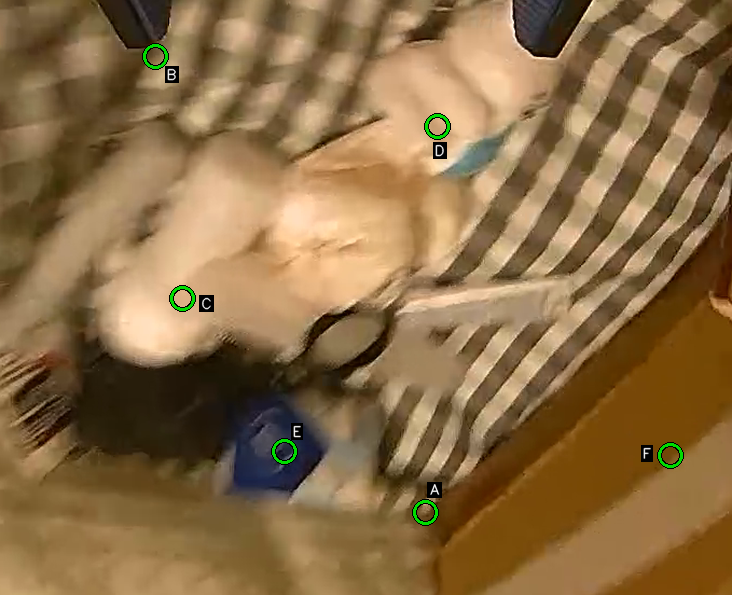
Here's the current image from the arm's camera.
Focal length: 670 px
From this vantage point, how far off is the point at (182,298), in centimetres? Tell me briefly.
It's about 23.6 centimeters away.
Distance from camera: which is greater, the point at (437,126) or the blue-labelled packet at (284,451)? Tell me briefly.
The blue-labelled packet at (284,451) is farther.
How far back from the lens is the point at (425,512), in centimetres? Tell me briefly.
I'd estimate 34.5 centimeters.
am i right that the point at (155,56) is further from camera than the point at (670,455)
no
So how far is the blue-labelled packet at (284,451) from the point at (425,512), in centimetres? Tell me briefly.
It comes to 9.8 centimeters.
